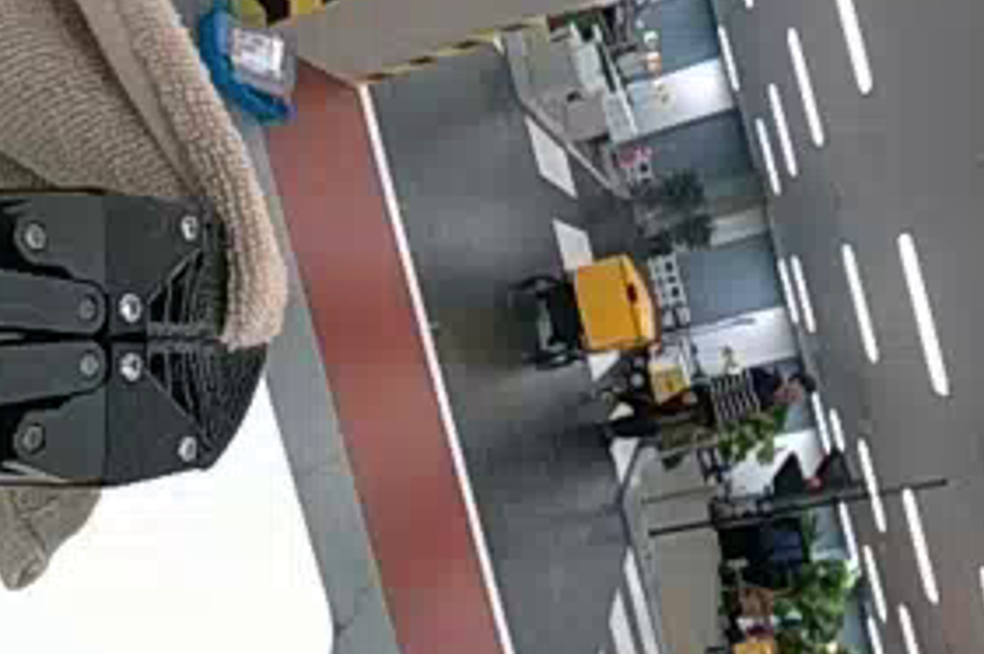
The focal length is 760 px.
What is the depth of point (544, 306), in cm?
522.7
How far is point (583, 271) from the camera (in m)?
4.822
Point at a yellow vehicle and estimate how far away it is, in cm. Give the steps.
Position in the image: (593, 309)
Edge pixels: (579, 272), (596, 350)
Span in pixels = √((596 - 579)² + (350 - 272)²) = 80 px
Real span ≈ 50.8 cm
Depth = focal length × real span / span in pixels = 760 × 50.8 / 80 = 482.6 cm
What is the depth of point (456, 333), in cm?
358.9
